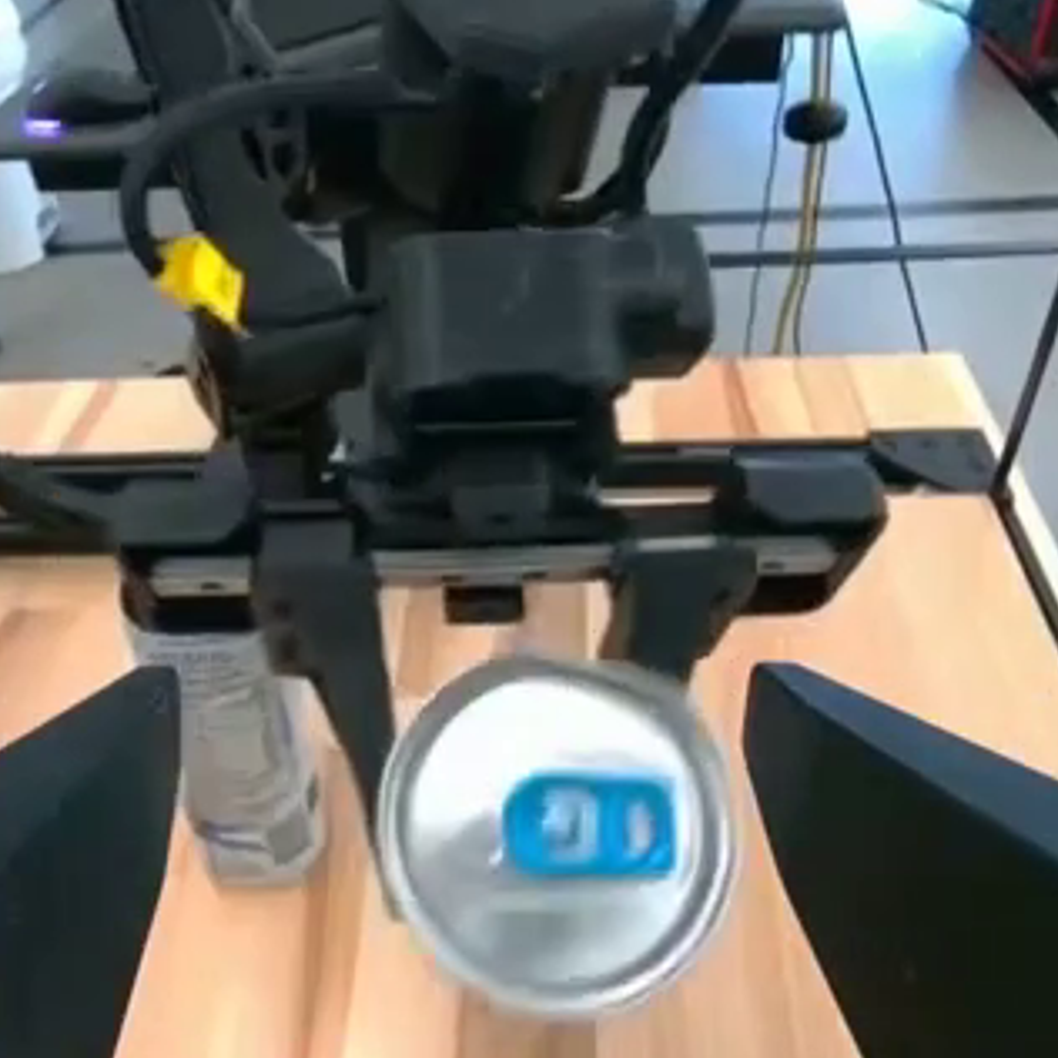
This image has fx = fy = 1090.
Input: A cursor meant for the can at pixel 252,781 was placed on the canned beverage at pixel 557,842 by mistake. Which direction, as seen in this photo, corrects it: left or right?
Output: left
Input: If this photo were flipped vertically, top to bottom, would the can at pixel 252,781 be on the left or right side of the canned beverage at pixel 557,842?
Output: left
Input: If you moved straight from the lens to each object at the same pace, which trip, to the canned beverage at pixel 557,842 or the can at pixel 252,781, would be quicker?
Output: the canned beverage
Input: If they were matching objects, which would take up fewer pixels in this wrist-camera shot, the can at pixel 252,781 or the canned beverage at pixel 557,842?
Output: the can
